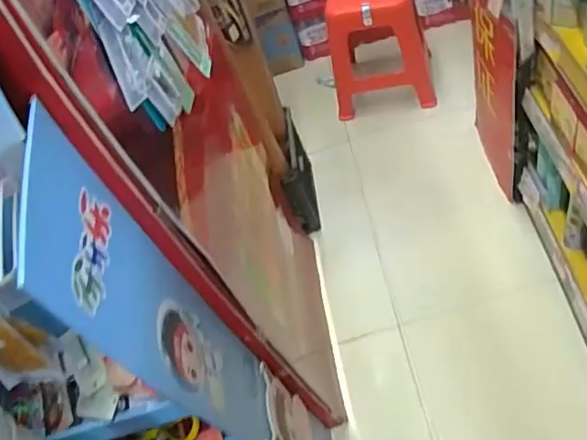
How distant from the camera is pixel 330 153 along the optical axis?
1914 mm

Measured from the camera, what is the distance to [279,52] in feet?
7.078

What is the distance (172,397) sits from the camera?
27.69 inches

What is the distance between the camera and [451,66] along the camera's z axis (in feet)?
6.530

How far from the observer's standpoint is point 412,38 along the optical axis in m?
1.815

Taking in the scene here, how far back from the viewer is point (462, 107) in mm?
1887

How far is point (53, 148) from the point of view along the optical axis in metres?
0.542

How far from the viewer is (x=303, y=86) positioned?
212.0 centimetres
